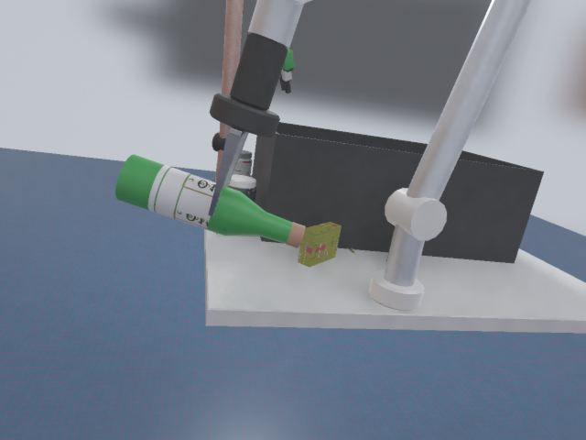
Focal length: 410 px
What depth would a depth sensor at the camera report for the point at (245, 261)?
A: 205.6 cm
B: 73.1 cm
C: 122.6 cm
Answer: B
What depth would a depth sensor at the camera report for the box located at (319, 244)?
A: 22.4 cm
B: 12.2 cm
C: 41.1 cm
D: 75.3 cm
Answer: D
What depth would a depth sensor at the camera report for the bottle located at (196, 202)?
A: 99.0 cm
B: 48.8 cm
C: 24.1 cm
D: 11.9 cm
Answer: B
What depth would a depth sensor at the camera report for the point at (453, 390)?
A: 41.7 cm
B: 175.0 cm
C: 85.4 cm
Answer: B
What depth would a depth sensor at the camera report for the point at (396, 341)?
A: 790.3 cm
B: 205.5 cm
C: 1549.8 cm
D: 403.0 cm
Answer: B
What depth would a depth sensor at the camera report for the point at (262, 233)?
A: 51.5 cm
B: 15.1 cm
C: 27.9 cm
D: 95.1 cm
Answer: A
How much is the distance from the bottle located at (196, 202) to the box located at (319, 244)?
A: 55.3 cm
B: 31.8 cm
C: 18.3 cm
Answer: B
